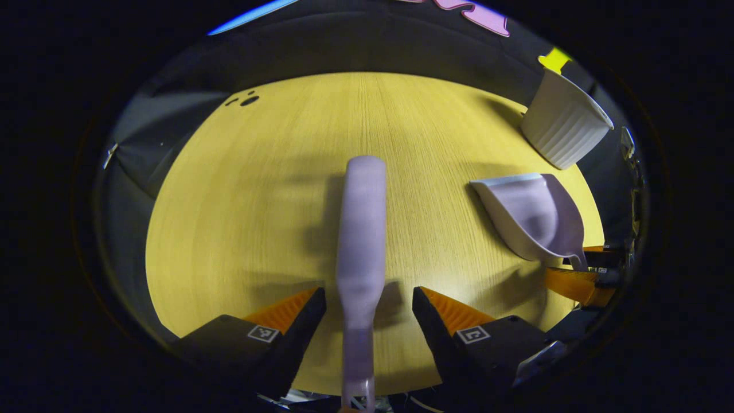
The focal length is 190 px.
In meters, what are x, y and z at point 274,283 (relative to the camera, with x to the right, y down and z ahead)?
(-0.096, 0.087, 0.160)

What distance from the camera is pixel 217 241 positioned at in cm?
17.4

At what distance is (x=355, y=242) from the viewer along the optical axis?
128mm

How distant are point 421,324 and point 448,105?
0.437m

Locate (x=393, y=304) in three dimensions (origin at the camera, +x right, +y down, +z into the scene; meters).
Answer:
(0.026, 0.105, 0.156)

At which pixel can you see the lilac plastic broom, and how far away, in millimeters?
(361, 240), 129 millimeters

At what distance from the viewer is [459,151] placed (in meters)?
0.248

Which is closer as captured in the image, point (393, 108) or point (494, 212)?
point (494, 212)

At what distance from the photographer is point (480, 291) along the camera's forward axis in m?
0.160

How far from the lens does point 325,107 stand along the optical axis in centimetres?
28.7

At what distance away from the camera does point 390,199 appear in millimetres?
207

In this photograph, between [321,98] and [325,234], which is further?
[321,98]

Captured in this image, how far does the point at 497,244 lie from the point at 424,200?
11.7 cm

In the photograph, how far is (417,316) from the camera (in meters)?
0.119

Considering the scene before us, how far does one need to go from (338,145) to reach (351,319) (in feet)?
0.768

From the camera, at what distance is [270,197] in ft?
0.668

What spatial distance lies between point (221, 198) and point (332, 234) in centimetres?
17.7

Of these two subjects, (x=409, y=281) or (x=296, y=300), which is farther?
(x=409, y=281)
